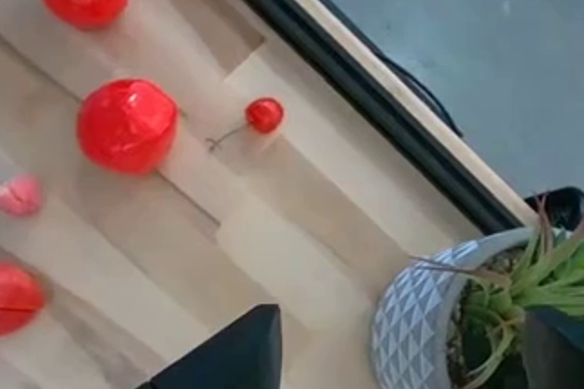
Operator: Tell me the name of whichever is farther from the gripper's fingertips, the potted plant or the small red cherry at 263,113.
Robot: small red cherry
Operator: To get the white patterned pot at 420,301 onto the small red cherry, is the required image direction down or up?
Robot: up
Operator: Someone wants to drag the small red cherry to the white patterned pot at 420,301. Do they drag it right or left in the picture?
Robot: right
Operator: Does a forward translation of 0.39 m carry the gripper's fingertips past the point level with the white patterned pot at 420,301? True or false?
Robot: true
